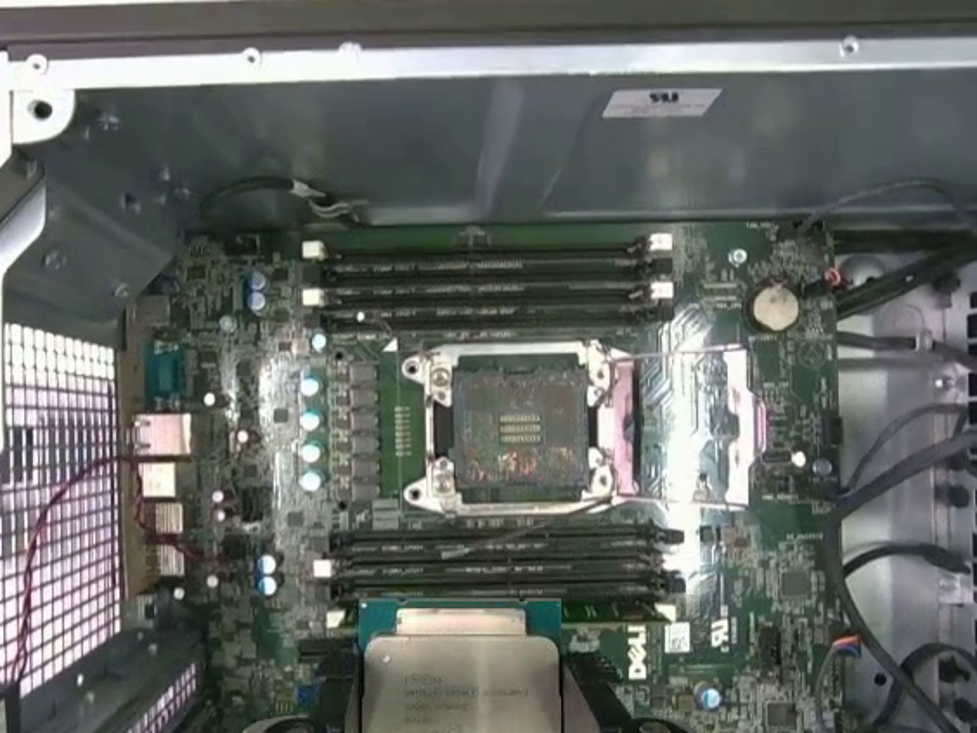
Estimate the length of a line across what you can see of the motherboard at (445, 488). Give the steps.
True span ≈ 29.9 cm
Edge pixels: (142, 488), (835, 488)
Apparent span = 835 - 142 = 693 px
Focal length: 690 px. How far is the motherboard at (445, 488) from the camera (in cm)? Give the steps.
Distance = focal length · true span / apparent span = 690 · 29.9 / 693 = 29.8 cm
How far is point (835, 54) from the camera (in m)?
0.157
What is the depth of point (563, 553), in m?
0.303
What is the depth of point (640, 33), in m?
0.157
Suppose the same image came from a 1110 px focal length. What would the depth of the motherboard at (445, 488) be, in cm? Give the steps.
Distance = focal length · true span / apparent span = 1110 · 29.9 / 693 = 47.9 cm
